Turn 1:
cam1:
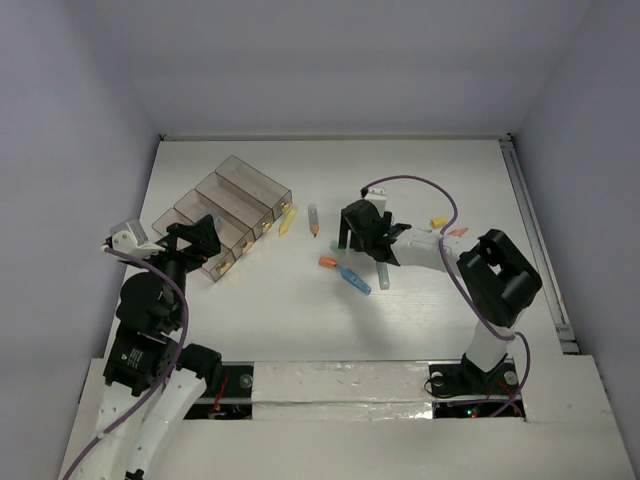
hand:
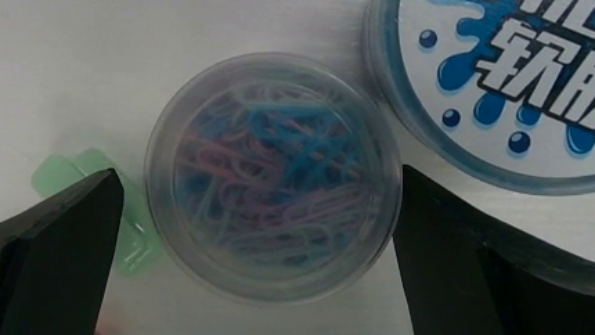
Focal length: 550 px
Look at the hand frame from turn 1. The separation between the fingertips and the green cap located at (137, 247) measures 52 millimetres.
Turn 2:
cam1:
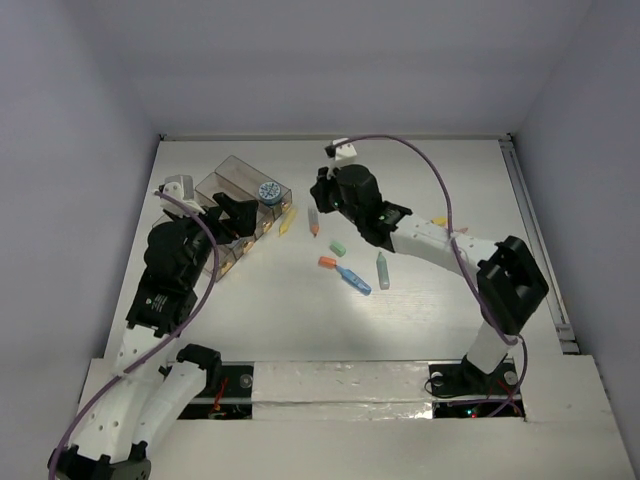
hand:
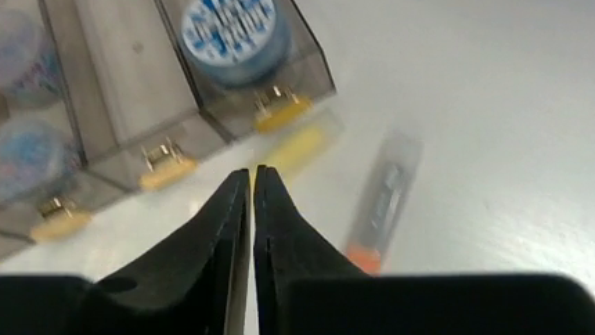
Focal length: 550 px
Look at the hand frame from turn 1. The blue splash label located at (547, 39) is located 82 millimetres from the end effector's fingertips.
